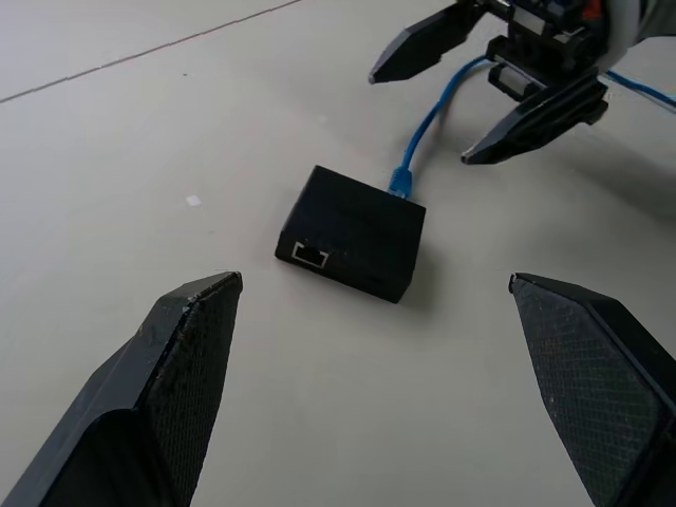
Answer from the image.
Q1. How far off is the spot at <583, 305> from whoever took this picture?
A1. 7.4 cm

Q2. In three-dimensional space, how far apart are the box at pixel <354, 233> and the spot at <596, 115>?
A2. 13.0 cm

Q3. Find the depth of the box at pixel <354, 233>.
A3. 18.0 cm

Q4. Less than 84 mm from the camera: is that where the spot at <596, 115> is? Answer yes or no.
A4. no

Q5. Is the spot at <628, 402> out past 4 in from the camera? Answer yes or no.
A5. no

